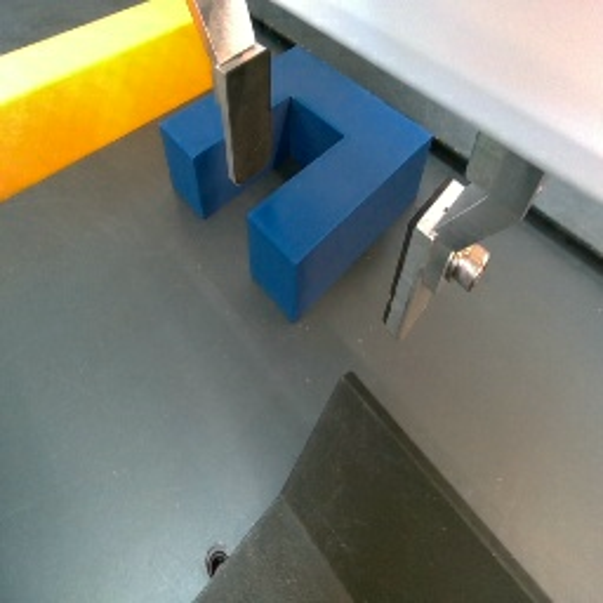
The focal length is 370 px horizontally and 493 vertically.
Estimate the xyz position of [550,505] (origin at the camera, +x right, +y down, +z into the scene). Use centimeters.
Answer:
(9.3, 5.5, 13.3)

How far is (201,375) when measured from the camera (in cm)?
15.4

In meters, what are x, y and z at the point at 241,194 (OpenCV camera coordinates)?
(-0.030, -0.047, 0.208)

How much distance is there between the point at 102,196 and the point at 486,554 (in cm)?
21.3

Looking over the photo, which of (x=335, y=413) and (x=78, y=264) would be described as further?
(x=78, y=264)

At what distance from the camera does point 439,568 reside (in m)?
0.098

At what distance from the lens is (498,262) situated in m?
0.189

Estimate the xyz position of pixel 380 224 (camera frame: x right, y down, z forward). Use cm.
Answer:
(4.4, -3.0, 18.9)

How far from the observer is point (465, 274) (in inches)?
4.44

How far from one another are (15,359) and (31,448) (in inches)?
1.39

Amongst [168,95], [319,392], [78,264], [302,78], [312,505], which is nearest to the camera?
[312,505]

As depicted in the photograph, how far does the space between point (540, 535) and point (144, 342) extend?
162 millimetres

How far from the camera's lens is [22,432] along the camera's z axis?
0.141 m

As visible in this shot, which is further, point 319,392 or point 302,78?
point 302,78

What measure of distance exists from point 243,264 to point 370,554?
113 mm

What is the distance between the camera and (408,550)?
0.102 metres

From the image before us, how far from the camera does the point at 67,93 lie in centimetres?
19.9

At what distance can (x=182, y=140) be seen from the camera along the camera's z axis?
180 mm

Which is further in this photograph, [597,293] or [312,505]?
[597,293]

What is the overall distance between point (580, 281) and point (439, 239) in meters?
0.128

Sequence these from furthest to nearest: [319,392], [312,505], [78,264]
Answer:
[78,264]
[319,392]
[312,505]

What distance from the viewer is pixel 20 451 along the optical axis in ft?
0.450

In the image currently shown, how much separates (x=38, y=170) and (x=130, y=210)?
0.194 feet
